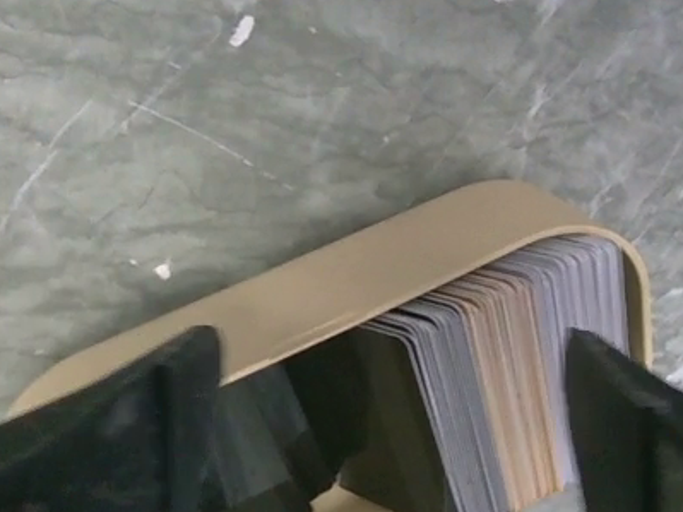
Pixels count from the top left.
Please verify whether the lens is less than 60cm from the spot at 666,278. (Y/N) Y
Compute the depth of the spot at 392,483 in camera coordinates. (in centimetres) 23.1cm
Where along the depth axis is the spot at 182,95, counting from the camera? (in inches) 7.4in
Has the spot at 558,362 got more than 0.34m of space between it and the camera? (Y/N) N
